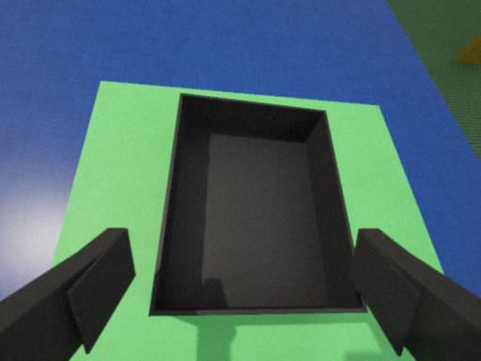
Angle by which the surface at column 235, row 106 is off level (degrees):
89
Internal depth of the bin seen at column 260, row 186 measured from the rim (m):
0.038
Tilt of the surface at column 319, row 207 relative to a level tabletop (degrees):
89
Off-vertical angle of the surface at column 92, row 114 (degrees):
86
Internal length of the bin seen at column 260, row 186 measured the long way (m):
0.139
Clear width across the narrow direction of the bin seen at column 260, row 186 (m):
0.111
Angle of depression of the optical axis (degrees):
63
